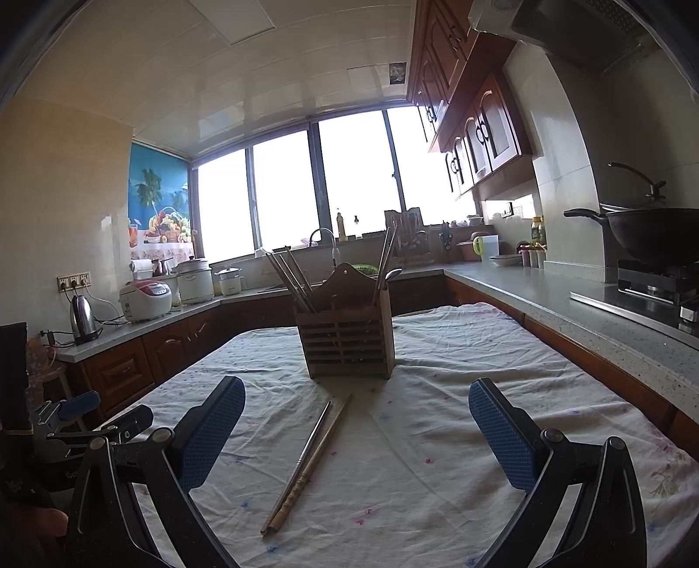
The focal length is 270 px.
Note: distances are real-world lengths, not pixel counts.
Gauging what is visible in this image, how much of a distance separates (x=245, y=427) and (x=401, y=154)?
218.2 cm

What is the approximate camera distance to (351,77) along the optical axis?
55.92 inches

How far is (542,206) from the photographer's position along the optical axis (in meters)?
0.748

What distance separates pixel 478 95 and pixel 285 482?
1.457 meters

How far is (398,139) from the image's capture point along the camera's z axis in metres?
1.911

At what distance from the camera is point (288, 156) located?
77.18 inches

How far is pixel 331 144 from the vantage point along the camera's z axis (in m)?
1.927

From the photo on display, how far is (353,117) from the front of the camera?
1878 millimetres

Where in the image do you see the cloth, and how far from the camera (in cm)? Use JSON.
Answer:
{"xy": [437, 481], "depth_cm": 17.6}

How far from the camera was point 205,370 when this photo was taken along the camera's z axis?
0.493 meters

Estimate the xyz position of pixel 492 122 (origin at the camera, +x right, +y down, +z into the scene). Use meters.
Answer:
(0.599, -0.763, 0.870)

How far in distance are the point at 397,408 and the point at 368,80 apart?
2081 millimetres

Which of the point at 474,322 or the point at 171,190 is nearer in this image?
the point at 474,322

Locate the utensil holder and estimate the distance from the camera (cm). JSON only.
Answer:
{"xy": [345, 345], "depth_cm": 40.1}

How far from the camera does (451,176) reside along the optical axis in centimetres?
185.1

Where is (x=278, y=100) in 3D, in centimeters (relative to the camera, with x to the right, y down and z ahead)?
(-57.7, -149.0, 156.0)

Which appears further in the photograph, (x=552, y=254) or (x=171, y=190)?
(x=171, y=190)

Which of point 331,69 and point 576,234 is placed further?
point 331,69

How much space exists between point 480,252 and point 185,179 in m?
2.467
